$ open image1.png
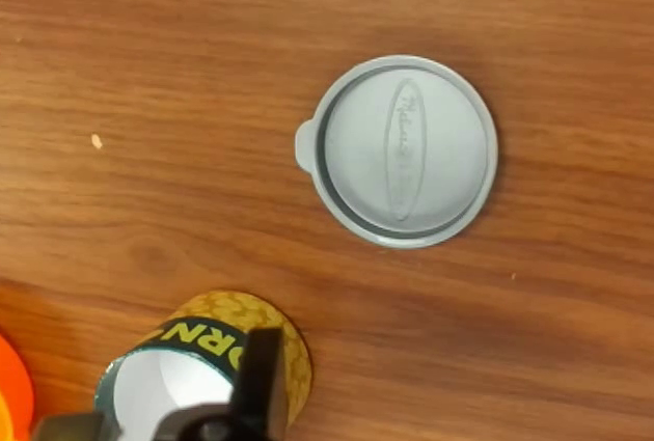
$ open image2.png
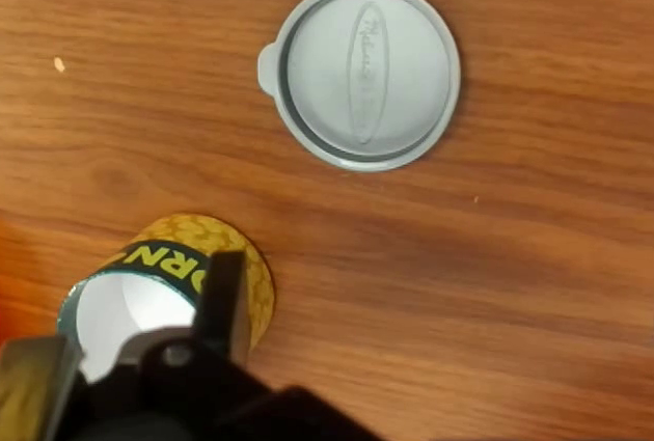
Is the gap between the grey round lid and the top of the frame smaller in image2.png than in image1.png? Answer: yes
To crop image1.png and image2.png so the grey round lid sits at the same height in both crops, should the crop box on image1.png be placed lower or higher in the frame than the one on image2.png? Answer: lower
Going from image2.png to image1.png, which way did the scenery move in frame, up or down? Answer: down
